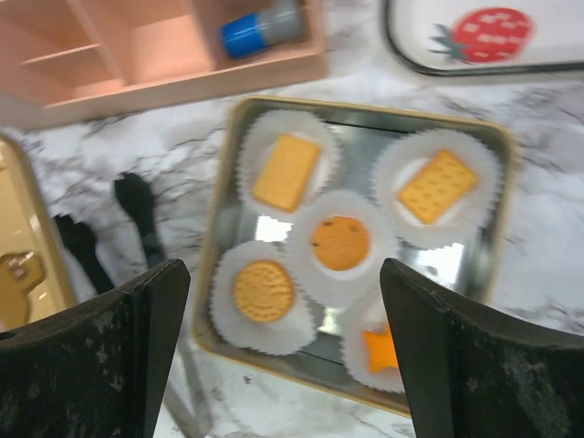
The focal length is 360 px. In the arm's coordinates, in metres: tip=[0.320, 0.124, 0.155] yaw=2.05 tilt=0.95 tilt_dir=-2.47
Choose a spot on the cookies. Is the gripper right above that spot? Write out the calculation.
Cookies: at (341, 242)
Where the gripper would land: (332, 256)
Error right in the picture ≈ 0.008 m
Error up in the picture ≈ 0.011 m
Picture right, in the arm's axes = (cos(yaw), sin(yaw)) = (cos(2.05), sin(2.05)) = (-0.461, 0.887)
Picture up, in the arm's axes = (-sin(yaw), cos(yaw)) = (-0.887, -0.461)
Move = error right * picture right + error up * picture up = 0.008 * (-0.461, 0.887) + 0.011 * (-0.887, -0.461) = (-0.013, 0.002) m
Target = tip + move = (0.320, 0.124) + (-0.013, 0.002) = (0.307, 0.126) m
Distance to move = sqrt((-0.013)^2 + 0.002^2) = 0.013 m
Lined up (within 0.02 m)? 0.013 < 0.02, so yes
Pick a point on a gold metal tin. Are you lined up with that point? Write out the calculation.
Gold metal tin: at (363, 114)
Where the gripper would land: (332, 256)
Error right in the picture ≈ 0.029 m
Error up in the picture ≈ 0.097 m
Picture right, in the arm's axes = (cos(yaw), sin(yaw)) = (cos(2.05), sin(2.05)) = (-0.461, 0.887)
Picture up, in the arm's axes = (-sin(yaw), cos(yaw)) = (-0.887, -0.461)
Move = error right * picture right + error up * picture up = 0.029 * (-0.461, 0.887) + 0.097 * (-0.887, -0.461) = (-0.099, -0.019) m
Target = tip + move = (0.320, 0.124) + (-0.099, -0.019) = (0.221, 0.105) m
Distance to move = sqrt((-0.099)^2 + (-0.019)^2) = 0.101 m
Lined up (within 0.02 m)? 0.101 >= 0.02, so no
